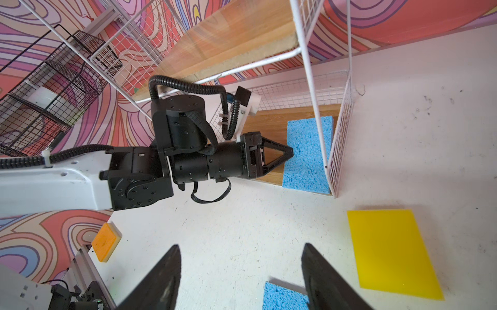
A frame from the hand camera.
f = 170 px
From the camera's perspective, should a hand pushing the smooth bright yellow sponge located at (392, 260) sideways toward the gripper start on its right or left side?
Right.

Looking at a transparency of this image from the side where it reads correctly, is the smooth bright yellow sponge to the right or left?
Right.

